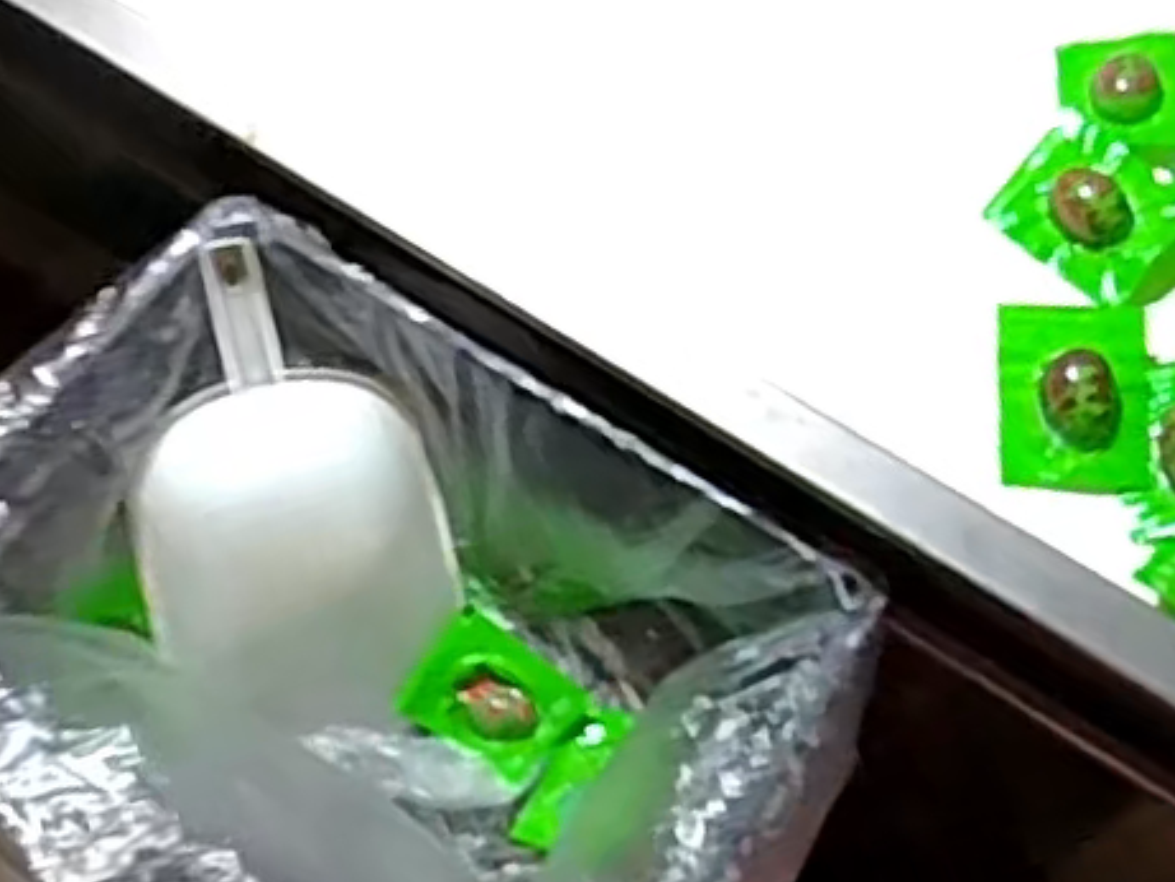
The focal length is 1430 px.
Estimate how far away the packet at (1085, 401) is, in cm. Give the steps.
Edge pixels: (1074, 307), (1074, 494)
Real span ≈ 9.8 cm
Apparent span = 494 - 307 = 187 px
Depth = focal length * real span / apparent span = 1430 * 9.8 / 187 = 74.9 cm
